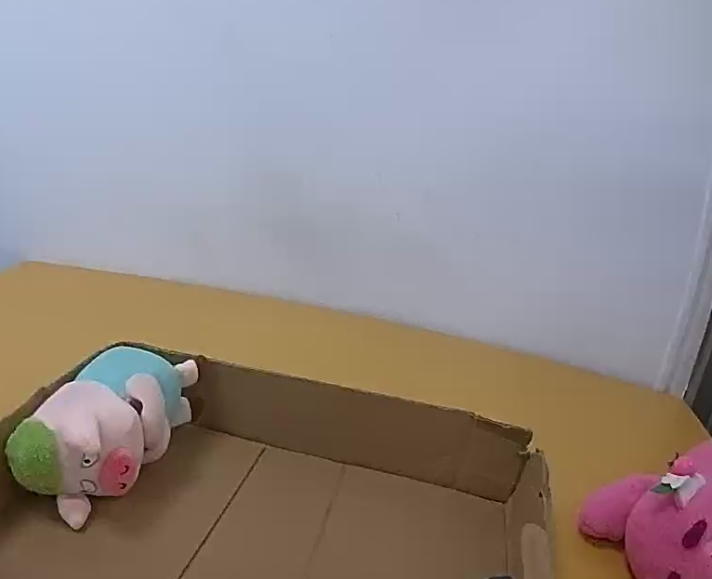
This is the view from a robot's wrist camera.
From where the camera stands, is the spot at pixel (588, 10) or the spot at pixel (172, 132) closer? The spot at pixel (588, 10)
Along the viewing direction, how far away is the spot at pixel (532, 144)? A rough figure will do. 865 mm
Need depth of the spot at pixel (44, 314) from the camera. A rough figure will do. 764 mm
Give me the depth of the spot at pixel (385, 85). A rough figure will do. 868 mm
